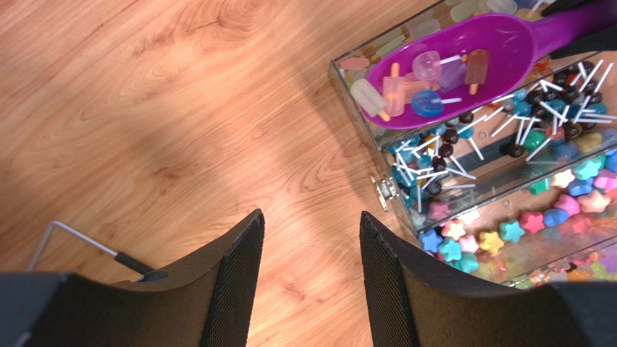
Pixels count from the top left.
what depth is the surface at column 2, row 161 at
1) 31.7cm
2) 50.5cm
-> 1) 31.7cm
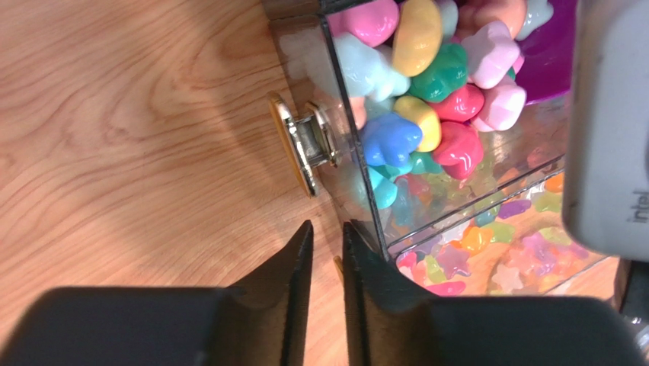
what depth is the surface at column 251, row 287 at
1) 46.0cm
2) 7.5cm
3) 25.1cm
4) 13.8cm
-> 2) 7.5cm
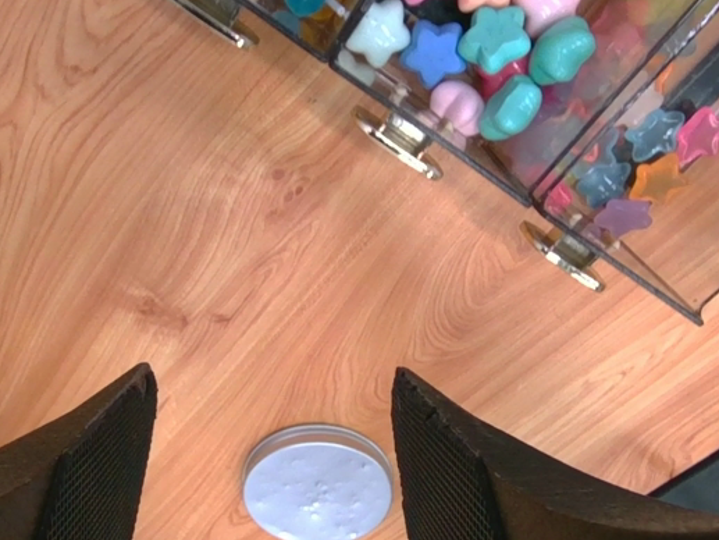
what depth is the surface at column 362, row 503 at
1) 10.1cm
2) 33.7cm
3) 61.6cm
4) 18.5cm
-> 2) 33.7cm
